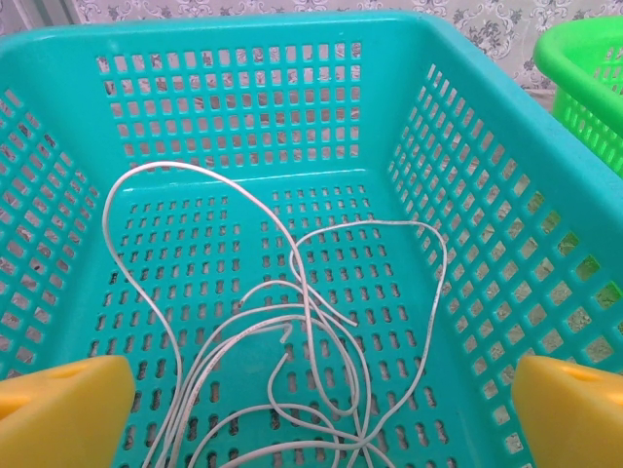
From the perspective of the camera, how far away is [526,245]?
0.148m

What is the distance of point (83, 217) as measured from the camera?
23.7 cm

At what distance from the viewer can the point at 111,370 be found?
0.086 m

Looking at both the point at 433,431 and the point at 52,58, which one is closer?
the point at 433,431

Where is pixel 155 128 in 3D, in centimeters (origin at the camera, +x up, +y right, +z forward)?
(7.3, -11.1, 26.2)

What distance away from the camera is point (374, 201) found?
26.7cm

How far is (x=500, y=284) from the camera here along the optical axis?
15.5 cm

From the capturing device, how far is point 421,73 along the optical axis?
231 millimetres

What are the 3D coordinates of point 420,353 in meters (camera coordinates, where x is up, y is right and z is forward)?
(-0.059, 0.051, 0.189)

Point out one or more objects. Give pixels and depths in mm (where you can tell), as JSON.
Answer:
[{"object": "teal basket", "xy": [243, 97], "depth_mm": 257}, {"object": "whitish cable", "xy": [310, 312]}]

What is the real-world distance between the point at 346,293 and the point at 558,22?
1.188ft

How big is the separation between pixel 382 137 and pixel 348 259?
9.6cm

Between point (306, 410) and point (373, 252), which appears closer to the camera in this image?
point (306, 410)

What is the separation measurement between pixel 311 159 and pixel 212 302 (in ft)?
0.420

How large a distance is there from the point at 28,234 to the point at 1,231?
0.069 feet

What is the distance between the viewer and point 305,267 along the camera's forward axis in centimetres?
22.8

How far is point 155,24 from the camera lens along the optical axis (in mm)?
229

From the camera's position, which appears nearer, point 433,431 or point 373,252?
point 433,431
